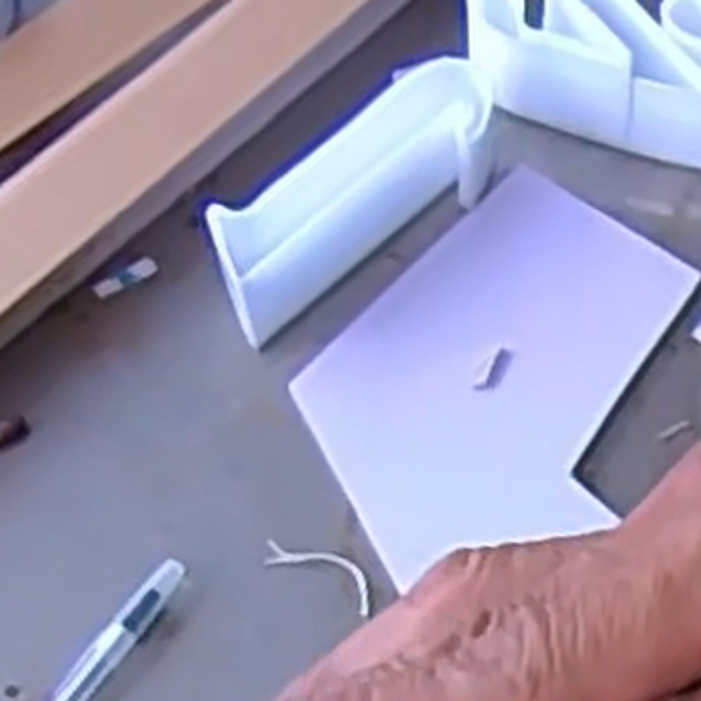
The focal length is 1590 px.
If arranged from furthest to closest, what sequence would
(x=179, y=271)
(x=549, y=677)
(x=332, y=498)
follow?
(x=179, y=271) → (x=332, y=498) → (x=549, y=677)

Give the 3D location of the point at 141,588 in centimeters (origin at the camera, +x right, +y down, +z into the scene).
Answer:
(-7.0, 8.1, 54.3)

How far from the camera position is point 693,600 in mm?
210

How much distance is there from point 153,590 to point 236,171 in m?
0.188

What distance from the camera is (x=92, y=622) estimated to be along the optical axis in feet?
1.773

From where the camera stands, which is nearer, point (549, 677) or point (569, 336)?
point (549, 677)

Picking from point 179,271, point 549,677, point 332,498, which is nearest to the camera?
point 549,677

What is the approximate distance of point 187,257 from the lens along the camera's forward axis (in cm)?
62.7

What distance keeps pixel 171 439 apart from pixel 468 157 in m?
0.153

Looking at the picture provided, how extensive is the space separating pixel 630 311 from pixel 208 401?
0.160 m

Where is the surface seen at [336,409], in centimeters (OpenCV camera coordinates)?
(-0.5, 2.2, 58.2)

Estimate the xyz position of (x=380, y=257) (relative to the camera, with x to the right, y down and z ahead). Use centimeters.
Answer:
(1.2, -3.6, 62.3)

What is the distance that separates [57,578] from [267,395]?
0.101 metres

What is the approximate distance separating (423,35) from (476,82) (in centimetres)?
6.5

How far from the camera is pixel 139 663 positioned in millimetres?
536

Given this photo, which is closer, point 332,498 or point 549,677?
point 549,677

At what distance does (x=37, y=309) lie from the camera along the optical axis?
0.612 m

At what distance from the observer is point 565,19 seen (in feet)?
2.065

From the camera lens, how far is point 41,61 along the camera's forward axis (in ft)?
2.187

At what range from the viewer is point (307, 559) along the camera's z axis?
1.800 feet

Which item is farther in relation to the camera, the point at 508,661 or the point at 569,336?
the point at 569,336

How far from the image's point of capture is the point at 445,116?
0.600 m

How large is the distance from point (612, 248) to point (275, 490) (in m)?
0.162
